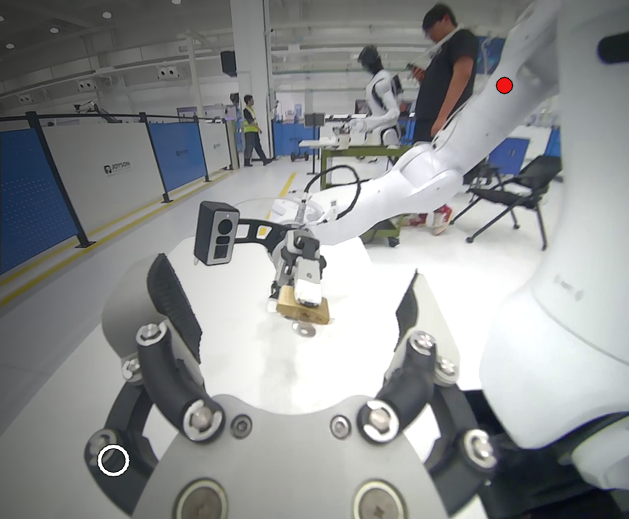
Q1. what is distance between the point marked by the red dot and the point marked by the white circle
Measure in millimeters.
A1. about 572 millimeters

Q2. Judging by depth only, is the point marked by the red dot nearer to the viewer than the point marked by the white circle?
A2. no

